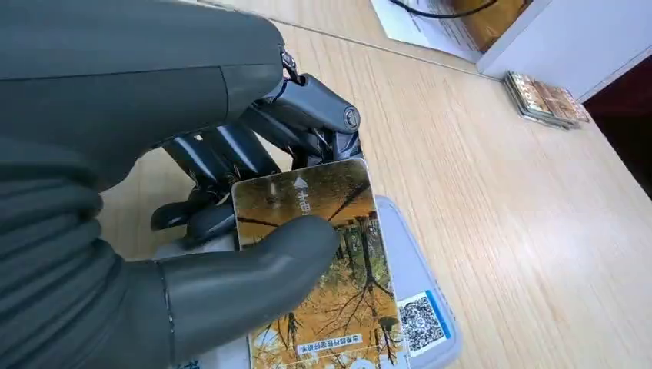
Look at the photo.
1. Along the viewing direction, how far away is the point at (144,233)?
About 155 millimeters
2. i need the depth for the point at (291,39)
About 265 millimeters
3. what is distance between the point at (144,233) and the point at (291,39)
About 187 millimeters
